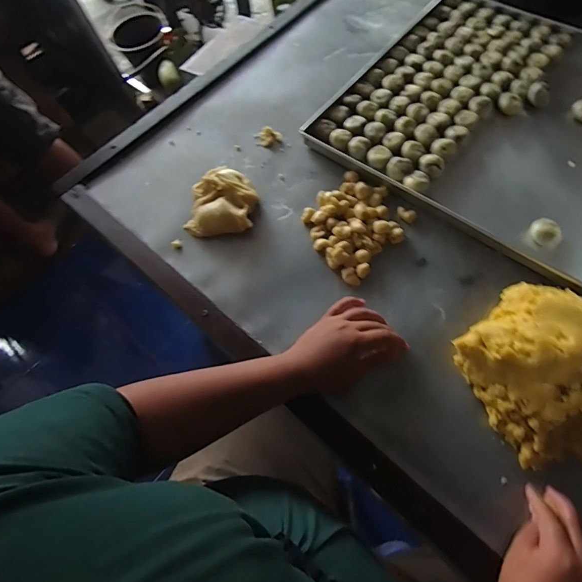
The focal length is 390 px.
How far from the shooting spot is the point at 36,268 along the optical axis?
5.246 feet

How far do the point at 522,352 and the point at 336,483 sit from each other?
14.64 inches

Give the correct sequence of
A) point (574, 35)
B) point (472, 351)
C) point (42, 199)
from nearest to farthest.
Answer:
point (472, 351) → point (574, 35) → point (42, 199)

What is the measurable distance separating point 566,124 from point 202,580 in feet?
2.598

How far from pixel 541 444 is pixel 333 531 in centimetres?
25.0

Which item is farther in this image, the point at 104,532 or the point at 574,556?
the point at 574,556

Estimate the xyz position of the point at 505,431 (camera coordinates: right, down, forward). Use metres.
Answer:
(0.253, 0.166, 0.453)

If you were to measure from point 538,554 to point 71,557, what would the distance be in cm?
39.0

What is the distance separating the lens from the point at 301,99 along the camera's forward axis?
28.48 inches

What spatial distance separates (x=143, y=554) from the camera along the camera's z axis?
235mm

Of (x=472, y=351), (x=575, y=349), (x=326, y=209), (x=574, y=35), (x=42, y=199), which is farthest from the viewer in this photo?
(x=42, y=199)

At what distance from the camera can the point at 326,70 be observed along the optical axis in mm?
754

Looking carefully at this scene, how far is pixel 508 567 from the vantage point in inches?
14.93

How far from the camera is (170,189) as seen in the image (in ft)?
2.315

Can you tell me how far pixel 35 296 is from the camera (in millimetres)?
1664

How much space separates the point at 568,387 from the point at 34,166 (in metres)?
1.568

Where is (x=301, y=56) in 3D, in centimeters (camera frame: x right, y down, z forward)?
(2.2, -48.2, 78.2)

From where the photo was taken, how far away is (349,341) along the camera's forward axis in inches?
18.64

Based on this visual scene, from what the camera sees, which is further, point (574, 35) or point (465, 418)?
point (574, 35)

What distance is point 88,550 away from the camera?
0.731 feet

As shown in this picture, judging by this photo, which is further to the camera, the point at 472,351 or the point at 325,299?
the point at 325,299

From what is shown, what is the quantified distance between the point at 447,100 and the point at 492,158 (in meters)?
0.141

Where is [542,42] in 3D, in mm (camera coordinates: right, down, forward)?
(476, -471, 682)
